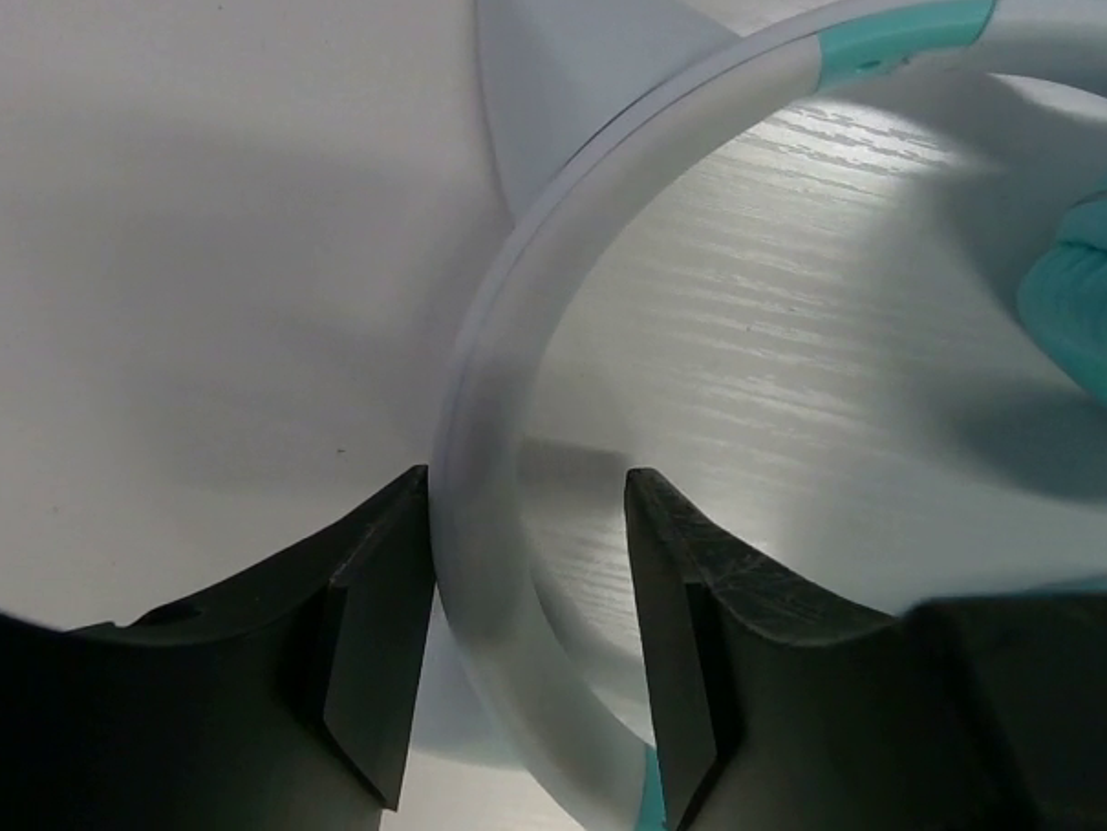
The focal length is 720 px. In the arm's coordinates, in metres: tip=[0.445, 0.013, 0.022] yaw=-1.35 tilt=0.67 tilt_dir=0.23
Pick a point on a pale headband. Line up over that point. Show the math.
Pale headband: pixel (493, 410)
Going straight down, the gripper lands at: (532, 475)
Gap right in the picture ≈ -0.007 m
Gap up in the picture ≈ 0.018 m
Picture right, in the arm's axes = (cos(yaw), sin(yaw)) = (cos(-1.35), sin(-1.35)) = (0.219, -0.976)
Picture up, in the arm's axes = (-sin(yaw), cos(yaw)) = (0.976, 0.219)
Move = gap right × picture right + gap up × picture up = -0.007 × (0.219, -0.976) + 0.018 × (0.976, 0.219) = (0.016, 0.011) m
Target = tip + move = (0.445, 0.013) + (0.016, 0.011) = (0.461, 0.024) m
Length of the move = √(0.016² + 0.011²) = 0.019 m
Lined up to begin with (within 0.02 m)? 0.019 < 0.02, so yes
